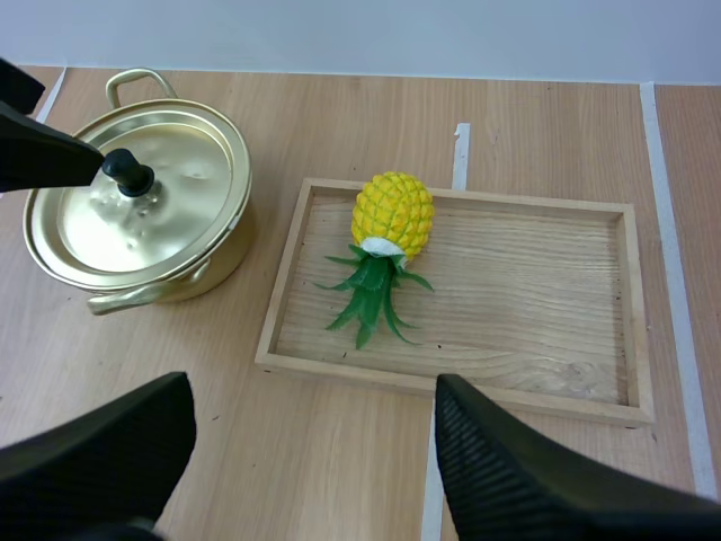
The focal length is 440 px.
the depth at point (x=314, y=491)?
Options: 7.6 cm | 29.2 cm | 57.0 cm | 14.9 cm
29.2 cm
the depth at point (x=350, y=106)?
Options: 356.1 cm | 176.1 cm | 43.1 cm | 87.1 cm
43.1 cm
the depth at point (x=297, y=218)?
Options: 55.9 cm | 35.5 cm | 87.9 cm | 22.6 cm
35.5 cm
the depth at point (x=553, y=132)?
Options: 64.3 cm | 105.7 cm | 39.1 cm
39.1 cm
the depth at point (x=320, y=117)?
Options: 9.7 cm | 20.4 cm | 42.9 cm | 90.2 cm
42.9 cm
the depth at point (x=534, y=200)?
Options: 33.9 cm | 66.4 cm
33.9 cm
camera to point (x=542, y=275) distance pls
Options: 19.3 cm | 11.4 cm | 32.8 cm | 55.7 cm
32.8 cm
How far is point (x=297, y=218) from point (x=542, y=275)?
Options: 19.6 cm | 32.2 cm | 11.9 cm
19.6 cm
